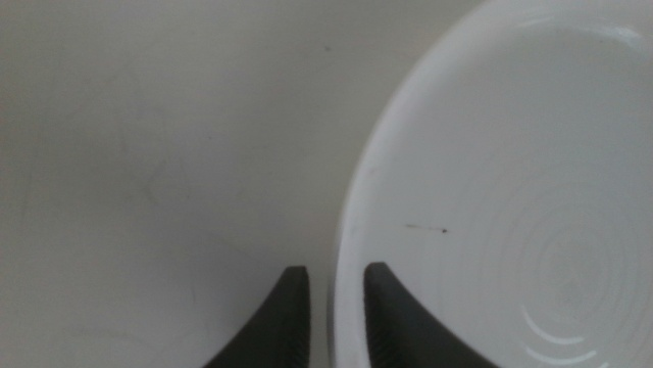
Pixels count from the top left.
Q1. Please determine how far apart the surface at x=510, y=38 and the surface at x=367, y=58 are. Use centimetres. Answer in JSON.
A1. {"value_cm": 4.6}

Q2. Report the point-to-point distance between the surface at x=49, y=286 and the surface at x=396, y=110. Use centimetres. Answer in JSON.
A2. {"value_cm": 10.0}

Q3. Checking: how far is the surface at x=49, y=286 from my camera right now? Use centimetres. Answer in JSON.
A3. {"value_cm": 10.9}

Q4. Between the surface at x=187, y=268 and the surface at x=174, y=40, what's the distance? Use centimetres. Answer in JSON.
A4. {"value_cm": 5.8}

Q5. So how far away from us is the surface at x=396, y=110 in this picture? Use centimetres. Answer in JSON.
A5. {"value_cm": 13.5}

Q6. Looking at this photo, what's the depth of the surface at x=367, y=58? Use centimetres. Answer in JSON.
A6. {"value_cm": 13.4}

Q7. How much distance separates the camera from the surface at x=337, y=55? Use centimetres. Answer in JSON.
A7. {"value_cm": 13.1}

